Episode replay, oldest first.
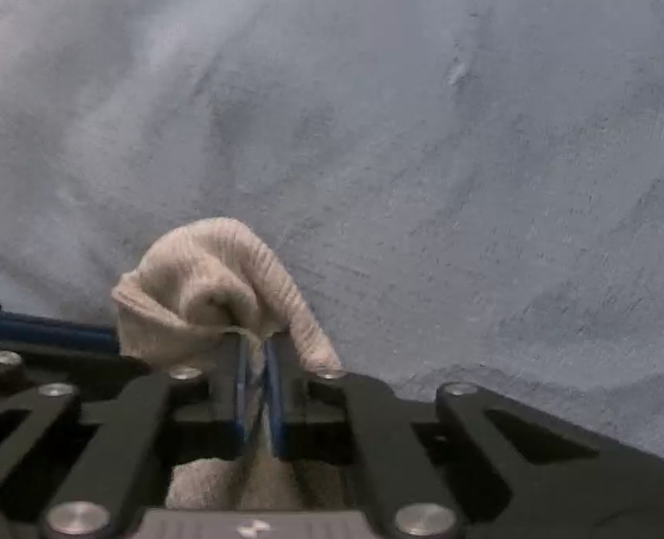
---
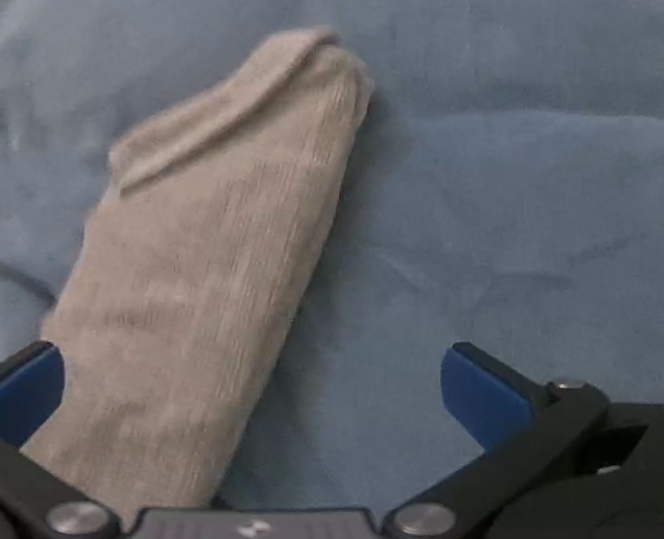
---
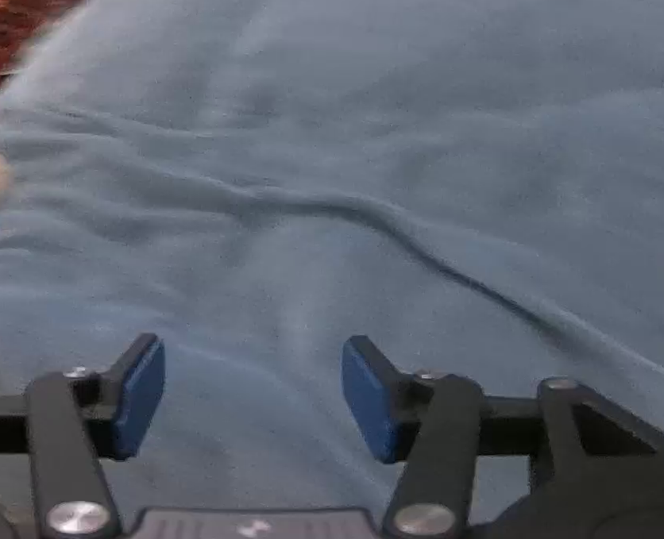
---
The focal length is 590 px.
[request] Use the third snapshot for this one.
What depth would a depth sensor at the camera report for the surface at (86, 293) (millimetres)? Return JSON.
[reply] {"value_mm": 380}
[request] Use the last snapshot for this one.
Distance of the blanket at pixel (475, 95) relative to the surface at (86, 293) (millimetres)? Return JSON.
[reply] {"value_mm": 286}
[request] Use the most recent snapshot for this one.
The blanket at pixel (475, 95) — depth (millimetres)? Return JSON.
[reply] {"value_mm": 346}
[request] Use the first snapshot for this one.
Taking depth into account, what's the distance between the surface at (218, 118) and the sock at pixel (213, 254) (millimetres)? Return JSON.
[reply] {"value_mm": 58}
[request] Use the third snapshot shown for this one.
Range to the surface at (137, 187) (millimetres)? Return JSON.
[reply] {"value_mm": 425}
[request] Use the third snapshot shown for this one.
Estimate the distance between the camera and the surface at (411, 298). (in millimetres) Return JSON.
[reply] {"value_mm": 278}
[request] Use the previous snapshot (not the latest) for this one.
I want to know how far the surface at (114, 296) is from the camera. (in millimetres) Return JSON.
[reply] {"value_mm": 251}
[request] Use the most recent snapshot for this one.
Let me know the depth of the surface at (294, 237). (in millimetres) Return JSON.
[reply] {"value_mm": 335}
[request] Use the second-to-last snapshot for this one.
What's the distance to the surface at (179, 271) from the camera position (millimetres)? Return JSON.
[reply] {"value_mm": 248}
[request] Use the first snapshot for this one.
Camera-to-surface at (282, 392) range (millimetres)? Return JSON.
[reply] {"value_mm": 104}
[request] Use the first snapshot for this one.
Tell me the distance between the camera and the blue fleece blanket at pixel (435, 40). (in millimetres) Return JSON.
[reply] {"value_mm": 172}
